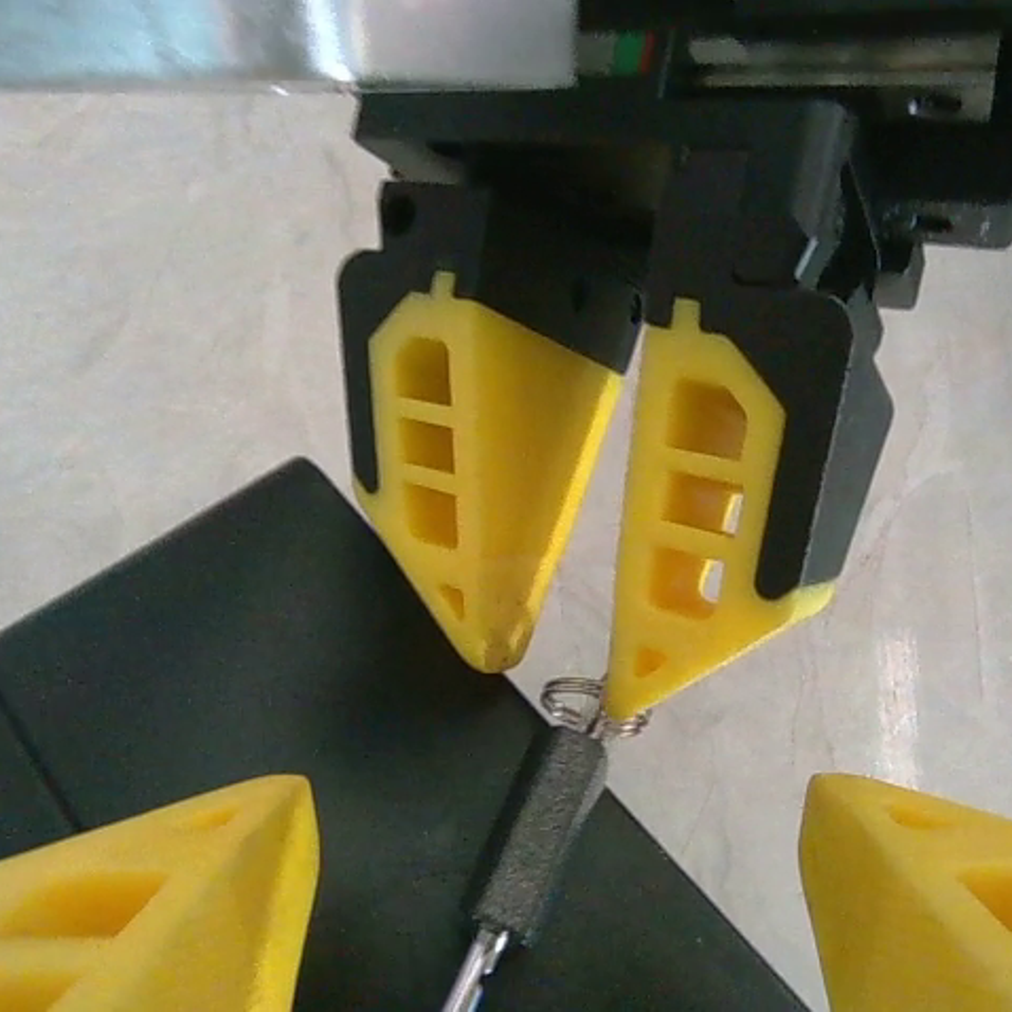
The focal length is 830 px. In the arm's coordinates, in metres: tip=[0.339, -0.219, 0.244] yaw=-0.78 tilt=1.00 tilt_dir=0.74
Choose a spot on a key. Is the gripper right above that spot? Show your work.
Key: pixel (475, 972)
Spot straight below the gripper: (539, 873)
Offset right in the image ~ -0.009 m
Offset up in the image ~ -0.013 m
Image right, in the arm's axes = (cos(yaw), sin(yaw)) = (cos(-0.78), sin(-0.78)) = (0.711, -0.703)
Image up, in the arm's axes = (-sin(yaw), cos(yaw)) = (0.703, 0.711)
Move = offset right * image right + offset up * image up = -0.009 * (0.711, -0.703) + (-0.013) * (0.703, 0.711) = (-0.016, -0.003) m
Goal = tip + move = (0.339, -0.219) + (-0.016, -0.003) = (0.323, -0.222) m
Length of the move = sqrt((-0.016)**2 + (-0.003)**2) = 0.016 m
Lined up (within 0.02 m)? 0.016 < 0.02, so yes
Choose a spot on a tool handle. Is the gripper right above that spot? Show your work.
Tool handle: pixel (545, 811)
Spot straight below the gripper: (539, 873)
Offset right in the image ~ 0.001 m
Offset up in the image ~ 0.009 m
Image right, in the arm's axes = (cos(yaw), sin(yaw)) = (cos(-0.78), sin(-0.78)) = (0.711, -0.703)
Image up, in the arm's axes = (-sin(yaw), cos(yaw)) = (0.703, 0.711)
Move = offset right * image right + offset up * image up = 0.001 * (0.711, -0.703) + 0.009 * (0.703, 0.711) = (0.007, 0.006) m
Goal = tip + move = (0.339, -0.219) + (0.007, 0.006) = (0.346, -0.213) m
Length of the move = sqrt(0.007**2 + 0.006**2) = 0.009 m
Lined up (within 0.02 m)? 0.009 < 0.02, so yes
